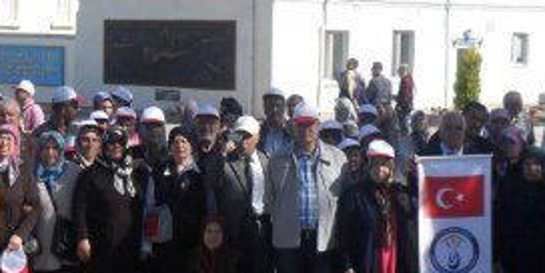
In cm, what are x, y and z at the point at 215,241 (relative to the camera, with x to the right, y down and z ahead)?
(-41, 75, 970)

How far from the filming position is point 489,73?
40.1 metres

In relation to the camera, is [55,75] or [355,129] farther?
[55,75]

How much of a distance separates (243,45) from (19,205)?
23781mm

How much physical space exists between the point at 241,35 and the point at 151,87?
123 inches

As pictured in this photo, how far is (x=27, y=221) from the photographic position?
979 centimetres

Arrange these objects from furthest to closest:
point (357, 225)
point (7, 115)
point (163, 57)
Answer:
point (163, 57)
point (7, 115)
point (357, 225)

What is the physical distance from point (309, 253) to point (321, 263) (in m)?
0.11

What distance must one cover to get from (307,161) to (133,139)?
9.07 feet

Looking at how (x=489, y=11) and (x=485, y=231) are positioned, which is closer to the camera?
(x=485, y=231)

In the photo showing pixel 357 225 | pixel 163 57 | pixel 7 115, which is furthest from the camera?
pixel 163 57

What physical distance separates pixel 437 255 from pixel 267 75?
2359 centimetres

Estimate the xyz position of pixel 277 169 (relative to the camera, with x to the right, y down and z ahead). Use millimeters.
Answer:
(34, 234, 9586)

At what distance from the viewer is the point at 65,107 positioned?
12.5 meters

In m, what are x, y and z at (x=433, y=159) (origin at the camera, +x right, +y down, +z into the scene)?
(1.12, 0.16, 9.45)

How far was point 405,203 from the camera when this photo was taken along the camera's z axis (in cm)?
967

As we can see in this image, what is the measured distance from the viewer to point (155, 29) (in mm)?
35088

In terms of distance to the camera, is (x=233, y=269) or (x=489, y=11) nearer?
(x=233, y=269)

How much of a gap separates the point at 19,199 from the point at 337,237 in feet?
7.67

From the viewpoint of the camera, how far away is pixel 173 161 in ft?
33.0

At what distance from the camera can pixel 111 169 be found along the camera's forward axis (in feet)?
32.6

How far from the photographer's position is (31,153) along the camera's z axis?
10.5m

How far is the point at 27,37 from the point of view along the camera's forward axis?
124 ft
